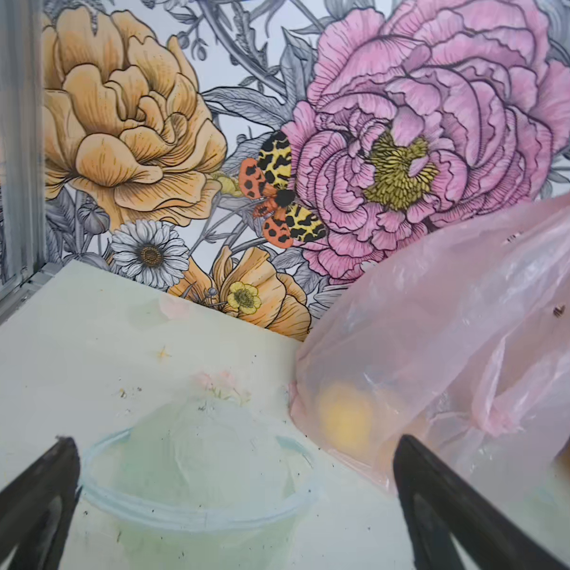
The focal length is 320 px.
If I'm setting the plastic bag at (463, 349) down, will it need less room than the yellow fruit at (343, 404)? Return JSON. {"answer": "no"}
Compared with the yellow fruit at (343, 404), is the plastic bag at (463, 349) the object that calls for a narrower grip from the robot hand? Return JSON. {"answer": "no"}
